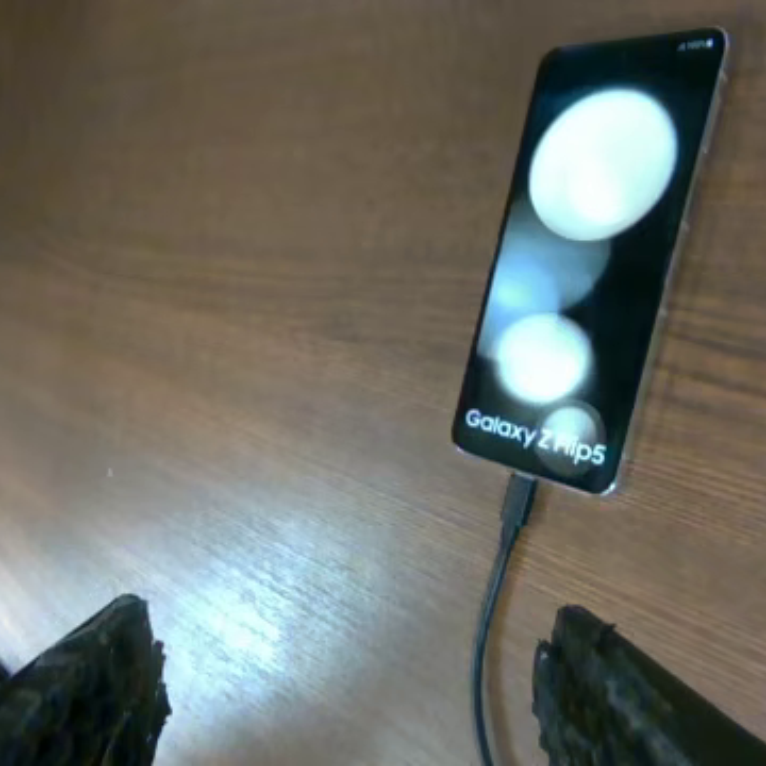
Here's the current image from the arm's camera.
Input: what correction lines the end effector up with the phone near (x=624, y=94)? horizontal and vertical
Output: 9.8 centimeters right, 6.2 centimeters up
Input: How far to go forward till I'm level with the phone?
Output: 20.3 centimeters
